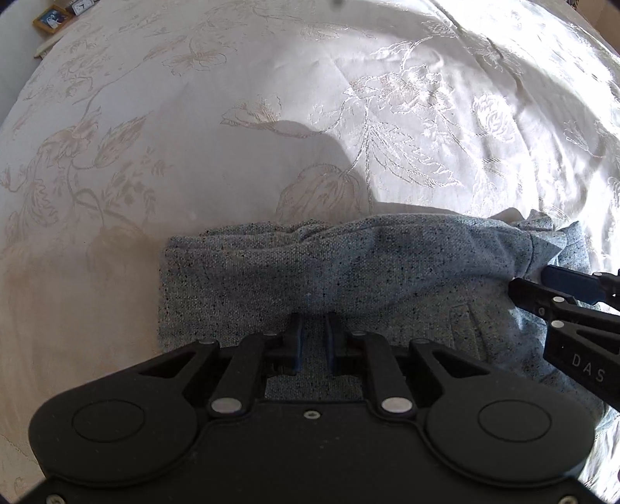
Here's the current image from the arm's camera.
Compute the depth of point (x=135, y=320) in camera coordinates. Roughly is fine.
6 inches.

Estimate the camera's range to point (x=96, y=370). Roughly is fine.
5 inches.

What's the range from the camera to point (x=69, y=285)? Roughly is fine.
6 inches.

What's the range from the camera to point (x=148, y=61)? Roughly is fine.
10 inches.

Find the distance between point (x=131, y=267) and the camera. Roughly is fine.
6 inches.

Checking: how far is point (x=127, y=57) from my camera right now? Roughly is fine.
10 inches.

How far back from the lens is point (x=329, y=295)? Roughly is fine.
5 inches.

